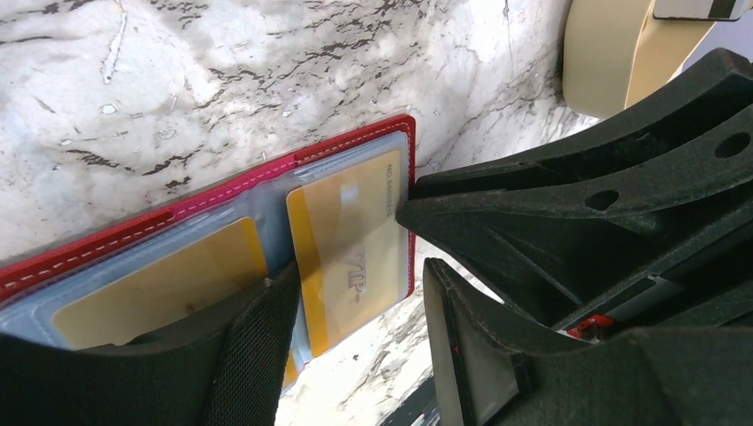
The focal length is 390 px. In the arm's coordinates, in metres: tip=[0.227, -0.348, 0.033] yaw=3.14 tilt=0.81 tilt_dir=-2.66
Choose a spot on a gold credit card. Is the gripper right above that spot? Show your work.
Gold credit card: at (217, 265)
Going straight down, the gripper lands at: (335, 248)
Gap right in the image ~ -0.047 m
Gap up in the image ~ 0.016 m (as if seen from straight overhead; perspective puts the point's pixel below the landing spot)
Image right, in the arm's axes = (cos(yaw), sin(yaw)) = (cos(3.14), sin(3.14)) = (-1.000, 0.002)
Image up, in the arm's axes = (-sin(yaw), cos(yaw)) = (-0.002, -1.000)
Move = gap right * image right + gap up * image up = -0.047 * (-1.000, 0.002) + 0.016 * (-0.002, -1.000) = (0.047, -0.016) m
Target = tip + move = (0.227, -0.348) + (0.047, -0.016) = (0.274, -0.364) m
Length of the move = sqrt(0.047**2 + (-0.016)**2) = 0.050 m
Lined up (within 0.02 m)? 0.050 >= 0.02, so no
